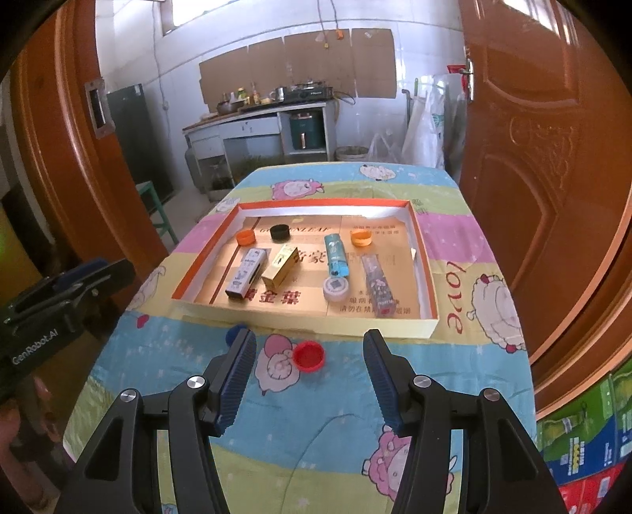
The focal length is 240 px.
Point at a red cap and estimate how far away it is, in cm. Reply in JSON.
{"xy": [308, 356], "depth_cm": 22.2}
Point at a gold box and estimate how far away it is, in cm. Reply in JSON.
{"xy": [275, 273], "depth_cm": 28.9}
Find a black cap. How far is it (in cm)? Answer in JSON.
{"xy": [279, 233], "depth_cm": 35.9}
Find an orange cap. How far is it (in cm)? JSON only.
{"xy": [247, 238], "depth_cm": 35.5}
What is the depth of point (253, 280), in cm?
31.1
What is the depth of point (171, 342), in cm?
25.3
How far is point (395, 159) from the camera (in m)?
1.23
